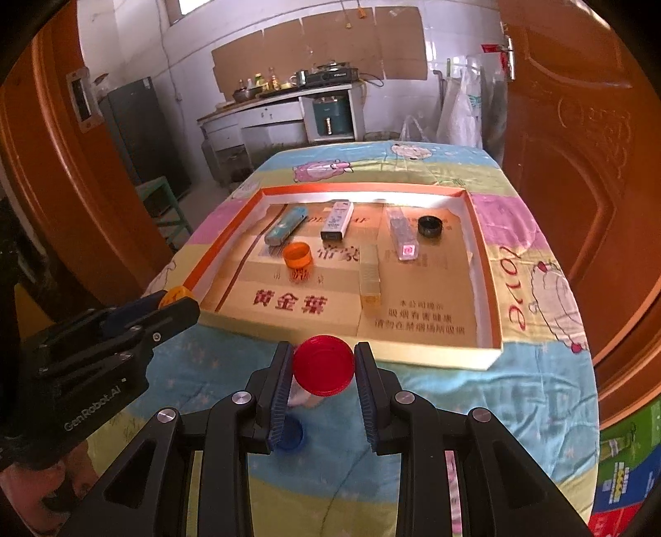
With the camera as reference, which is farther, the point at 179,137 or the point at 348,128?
the point at 179,137

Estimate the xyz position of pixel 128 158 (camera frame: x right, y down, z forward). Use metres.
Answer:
(-1.864, -1.185, 1.653)

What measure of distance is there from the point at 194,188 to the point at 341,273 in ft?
9.373

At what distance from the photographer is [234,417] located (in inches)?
2.66

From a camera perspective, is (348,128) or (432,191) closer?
(432,191)

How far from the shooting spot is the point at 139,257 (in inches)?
11.63

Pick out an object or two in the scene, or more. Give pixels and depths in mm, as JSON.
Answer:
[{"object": "red-capped small bottle", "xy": [323, 364], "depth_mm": 121}, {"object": "patterned cloth", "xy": [517, 413], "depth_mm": 131}, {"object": "blue cap", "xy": [291, 434], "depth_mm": 158}]

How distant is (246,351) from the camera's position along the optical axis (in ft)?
0.705

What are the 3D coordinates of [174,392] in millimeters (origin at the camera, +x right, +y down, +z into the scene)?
(-143, 103, 194)

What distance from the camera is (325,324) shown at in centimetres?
22.1

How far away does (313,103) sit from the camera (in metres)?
1.402

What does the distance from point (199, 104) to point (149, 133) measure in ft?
1.915

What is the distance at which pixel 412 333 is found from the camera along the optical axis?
198mm

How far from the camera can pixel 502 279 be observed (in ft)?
0.708

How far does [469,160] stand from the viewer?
41.7 cm

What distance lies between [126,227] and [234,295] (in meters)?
0.197

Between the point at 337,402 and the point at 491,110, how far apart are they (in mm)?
1690

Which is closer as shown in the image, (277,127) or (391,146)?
(391,146)
